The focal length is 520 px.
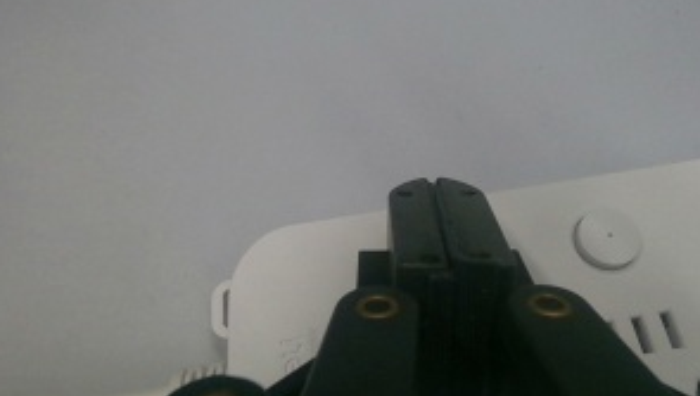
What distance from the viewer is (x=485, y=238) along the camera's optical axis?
0.079 m

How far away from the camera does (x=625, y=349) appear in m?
0.060

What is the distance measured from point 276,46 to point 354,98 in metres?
0.040

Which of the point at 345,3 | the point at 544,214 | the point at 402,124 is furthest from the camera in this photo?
the point at 345,3

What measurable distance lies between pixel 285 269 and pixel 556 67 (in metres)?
0.123

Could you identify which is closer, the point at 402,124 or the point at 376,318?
the point at 376,318

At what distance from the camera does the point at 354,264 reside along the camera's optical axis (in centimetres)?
12.0

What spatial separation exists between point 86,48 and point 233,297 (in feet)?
0.457

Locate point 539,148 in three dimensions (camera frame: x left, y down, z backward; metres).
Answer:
(-0.062, -0.016, -0.165)

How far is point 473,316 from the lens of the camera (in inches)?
2.93

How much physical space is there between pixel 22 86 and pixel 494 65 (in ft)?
0.576

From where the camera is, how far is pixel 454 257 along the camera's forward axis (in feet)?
0.244

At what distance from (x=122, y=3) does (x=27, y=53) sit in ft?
0.134

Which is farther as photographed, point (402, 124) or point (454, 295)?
point (402, 124)

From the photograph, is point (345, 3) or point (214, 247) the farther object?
point (345, 3)

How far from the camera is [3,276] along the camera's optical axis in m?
0.164

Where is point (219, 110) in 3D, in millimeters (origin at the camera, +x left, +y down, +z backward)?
(46, -31, -184)

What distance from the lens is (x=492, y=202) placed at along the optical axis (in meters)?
0.124

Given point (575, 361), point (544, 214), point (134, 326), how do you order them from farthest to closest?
point (134, 326) → point (544, 214) → point (575, 361)

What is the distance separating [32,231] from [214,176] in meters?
0.060

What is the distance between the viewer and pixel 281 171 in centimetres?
17.1

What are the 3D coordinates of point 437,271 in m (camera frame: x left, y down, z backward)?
(-0.013, 0.011, -0.074)

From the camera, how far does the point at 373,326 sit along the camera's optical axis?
67 mm
